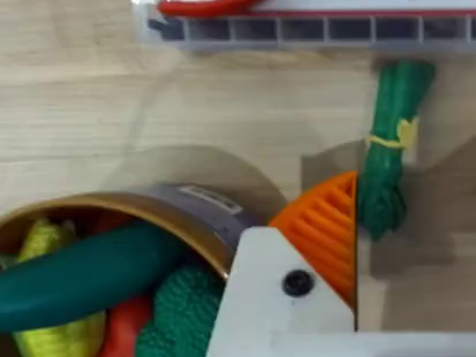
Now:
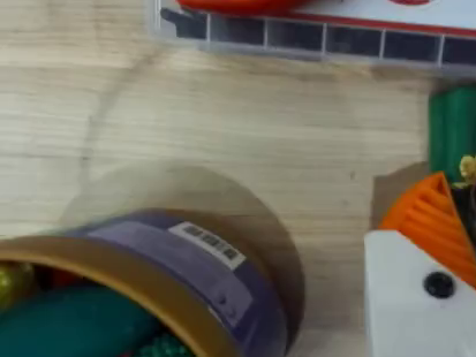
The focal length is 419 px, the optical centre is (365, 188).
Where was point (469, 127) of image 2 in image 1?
[405, 92]
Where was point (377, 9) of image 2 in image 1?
[318, 1]
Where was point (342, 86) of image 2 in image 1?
[304, 71]
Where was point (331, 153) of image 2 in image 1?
[300, 128]
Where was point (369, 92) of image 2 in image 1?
[326, 74]
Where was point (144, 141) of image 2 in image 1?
[145, 133]
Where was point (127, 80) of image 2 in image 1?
[126, 84]
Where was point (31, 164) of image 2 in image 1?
[54, 162]
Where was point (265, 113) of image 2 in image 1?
[242, 100]
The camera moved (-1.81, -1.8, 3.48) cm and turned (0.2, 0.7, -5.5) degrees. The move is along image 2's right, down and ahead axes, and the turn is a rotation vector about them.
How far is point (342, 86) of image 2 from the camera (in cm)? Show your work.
Same point in image 1: (304, 71)
Lens distortion: small
Corrected for the turn = (304, 71) rotated by (-0.2, -0.7, 5.5) degrees = (310, 67)
Shift in x = 310 - 342 = -32 px
Pixels from centre = 310 - 365 = -55 px
Depth = (focal length * move right - pixels from centre * move ahead) / shift = (419 * (-1.81) - (-55) * 3.48) / (-32) = (-758.39 - (-191.4)) / (-32) = -566.99 / (-32) = 17.7 cm
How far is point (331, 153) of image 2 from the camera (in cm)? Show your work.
Same point in image 1: (300, 128)
Lens distortion: small
Corrected for the turn = (300, 128) rotated by (-0.2, -0.7, 5.5) degrees = (301, 123)
Shift in x = 301 - 331 = -30 px
Pixels from centre = 301 - 365 = -64 px
Depth = (focal length * move right - pixels from centre * move ahead) / shift = (419 * (-1.81) - (-64) * 3.48) / (-30) = (-758.39 - (-222.72)) / (-30) = -535.67 / (-30) = 17.9 cm
